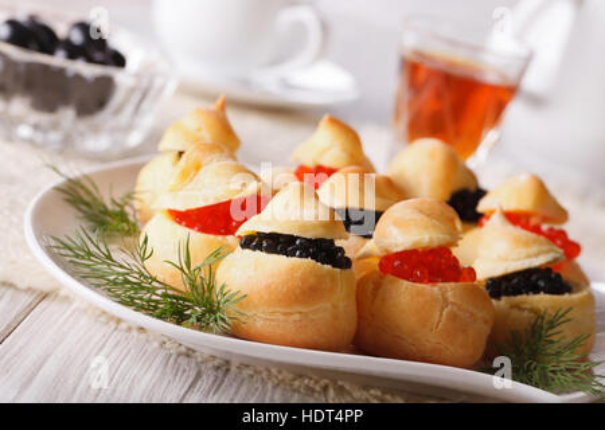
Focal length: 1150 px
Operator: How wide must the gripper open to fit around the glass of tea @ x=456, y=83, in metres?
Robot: 0.063 metres
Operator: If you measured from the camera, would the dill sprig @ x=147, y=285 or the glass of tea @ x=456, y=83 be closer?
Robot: the dill sprig
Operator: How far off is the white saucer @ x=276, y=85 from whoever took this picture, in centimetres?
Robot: 71.5 centimetres
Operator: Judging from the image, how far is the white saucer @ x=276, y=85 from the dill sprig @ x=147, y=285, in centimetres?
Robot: 35.0 centimetres
